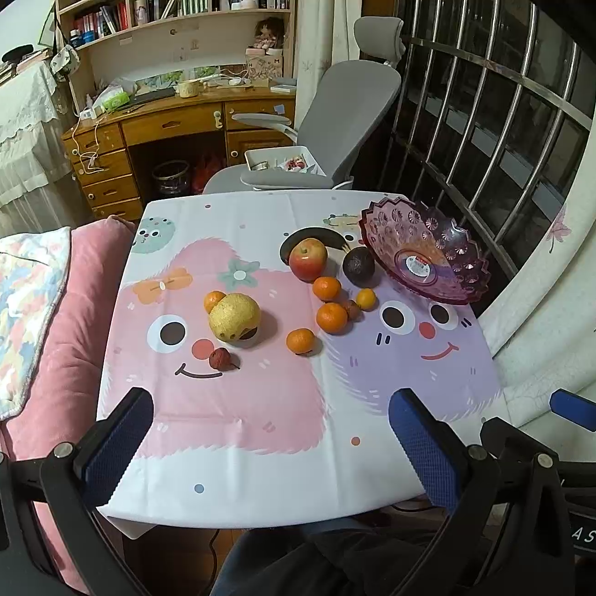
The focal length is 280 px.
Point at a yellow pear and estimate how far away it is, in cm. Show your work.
Pixel: (234, 318)
Endpoints: (209, 322), (261, 312)
Size in pixels = sqrt((261 - 209)**2 + (322 - 312)**2) = 53 px
Real size ~ 7.2 cm
Distance = focal length * real size / size in pixels = 280 * 7.2 / 53 = 38.0 cm
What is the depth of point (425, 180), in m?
0.694
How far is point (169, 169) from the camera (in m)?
1.516
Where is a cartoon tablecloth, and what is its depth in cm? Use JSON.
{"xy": [270, 412], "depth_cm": 35.7}
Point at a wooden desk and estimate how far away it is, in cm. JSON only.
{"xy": [178, 123], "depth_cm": 103.8}
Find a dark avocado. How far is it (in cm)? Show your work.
Pixel: (358, 267)
Endpoints: (348, 252), (371, 278)
Size in pixels = sqrt((371 - 348)**2 + (278 - 252)**2) = 35 px
Real size ~ 5.7 cm
Distance = focal length * real size / size in pixels = 280 * 5.7 / 35 = 45.6 cm
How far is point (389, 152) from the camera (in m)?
0.856
